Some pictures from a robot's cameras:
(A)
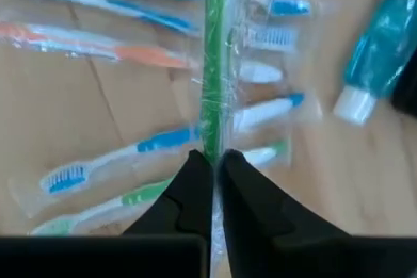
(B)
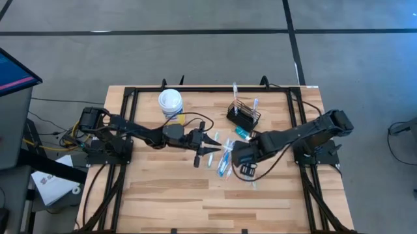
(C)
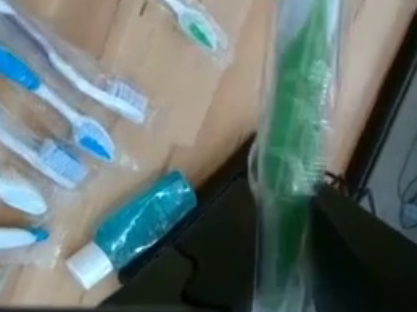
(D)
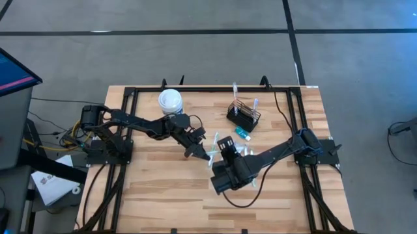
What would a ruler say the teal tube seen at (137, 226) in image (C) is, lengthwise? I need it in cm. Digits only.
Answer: 9.3
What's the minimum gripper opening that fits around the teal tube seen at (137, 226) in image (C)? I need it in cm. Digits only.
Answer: 3.4
